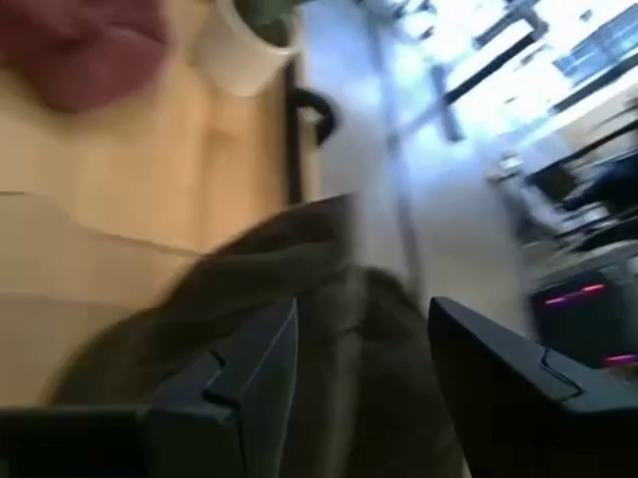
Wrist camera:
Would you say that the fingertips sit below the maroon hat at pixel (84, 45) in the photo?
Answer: yes
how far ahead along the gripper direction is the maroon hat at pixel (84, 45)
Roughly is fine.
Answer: 26 cm
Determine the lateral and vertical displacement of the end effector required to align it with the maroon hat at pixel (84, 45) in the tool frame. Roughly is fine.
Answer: left 20 cm and up 8 cm
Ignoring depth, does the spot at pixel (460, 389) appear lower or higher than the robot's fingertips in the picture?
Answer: lower
